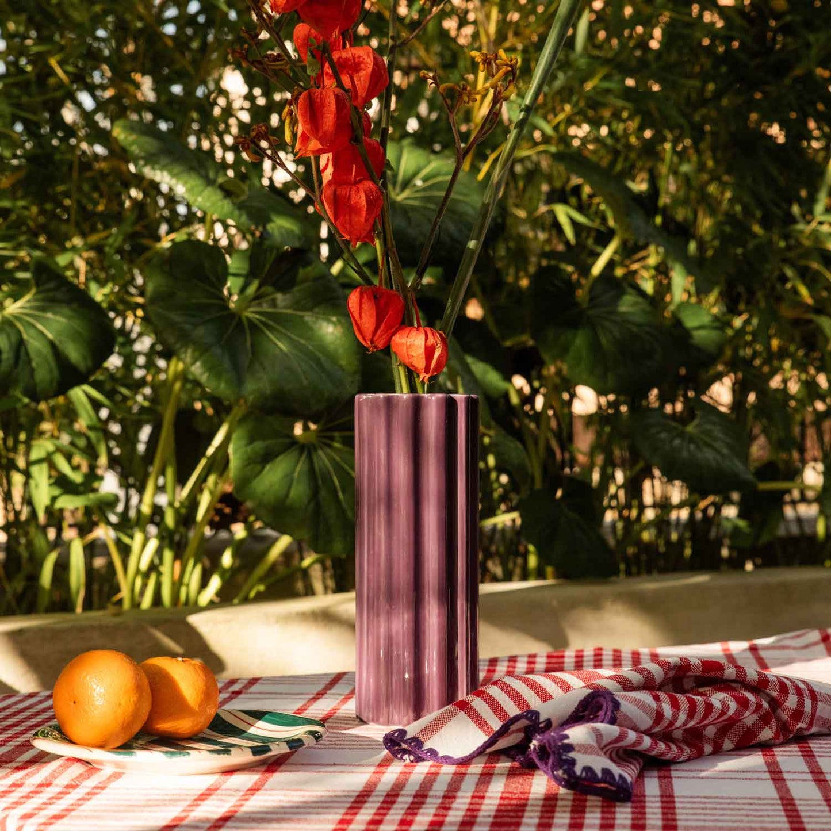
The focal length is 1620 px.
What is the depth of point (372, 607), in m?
1.236
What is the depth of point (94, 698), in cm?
113.3
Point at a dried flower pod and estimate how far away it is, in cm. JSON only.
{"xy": [358, 73], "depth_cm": 117.6}
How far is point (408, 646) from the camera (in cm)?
123.1
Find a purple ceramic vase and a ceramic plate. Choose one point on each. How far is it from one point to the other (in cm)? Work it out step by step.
Purple ceramic vase: at (414, 554), depth: about 122.9 cm
Ceramic plate: at (201, 750), depth: about 112.9 cm
Difference in the image plane: about 19.6 cm
Depth difference = 122.9 - 112.9 = 10.0 cm
Distance = sqrt(difference in the image plane^2 + depth difference^2) = sqrt(19.6^2 + 10.0^2) = 22.0 cm
